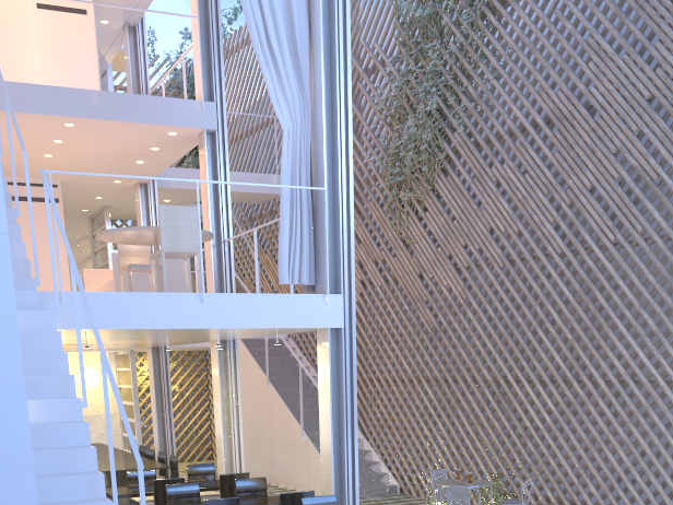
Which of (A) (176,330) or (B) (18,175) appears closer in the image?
(A) (176,330)

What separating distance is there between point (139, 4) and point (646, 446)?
17.1 feet

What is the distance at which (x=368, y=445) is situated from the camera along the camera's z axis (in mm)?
7607

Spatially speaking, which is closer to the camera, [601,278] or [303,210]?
[303,210]

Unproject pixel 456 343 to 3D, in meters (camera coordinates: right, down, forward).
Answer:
(0.87, 0.63, 6.75)

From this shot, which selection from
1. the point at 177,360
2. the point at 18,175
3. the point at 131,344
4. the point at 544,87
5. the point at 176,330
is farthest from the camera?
the point at 177,360

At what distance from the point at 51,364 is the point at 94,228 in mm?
6203

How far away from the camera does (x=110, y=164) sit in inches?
300

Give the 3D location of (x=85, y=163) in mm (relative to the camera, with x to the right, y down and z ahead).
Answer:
(-1897, -609, 7566)

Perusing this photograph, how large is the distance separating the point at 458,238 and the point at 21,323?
3.56 m

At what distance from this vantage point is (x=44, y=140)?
684 cm

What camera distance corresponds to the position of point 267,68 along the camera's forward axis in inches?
196

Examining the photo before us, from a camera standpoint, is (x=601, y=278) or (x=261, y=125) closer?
(x=601, y=278)

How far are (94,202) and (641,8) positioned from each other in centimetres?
535

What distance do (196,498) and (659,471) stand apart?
2.67m

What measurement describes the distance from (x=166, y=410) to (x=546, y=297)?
3698 millimetres

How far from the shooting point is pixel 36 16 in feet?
25.0

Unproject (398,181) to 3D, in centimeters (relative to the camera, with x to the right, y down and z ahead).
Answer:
(46, -48, 743)

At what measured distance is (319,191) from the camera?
16.3 feet

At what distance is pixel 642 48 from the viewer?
5.68 meters

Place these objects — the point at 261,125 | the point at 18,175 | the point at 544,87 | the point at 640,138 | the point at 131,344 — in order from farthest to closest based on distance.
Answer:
the point at 261,125, the point at 18,175, the point at 131,344, the point at 544,87, the point at 640,138

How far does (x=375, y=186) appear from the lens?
7.75 metres

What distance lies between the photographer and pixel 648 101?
560 centimetres
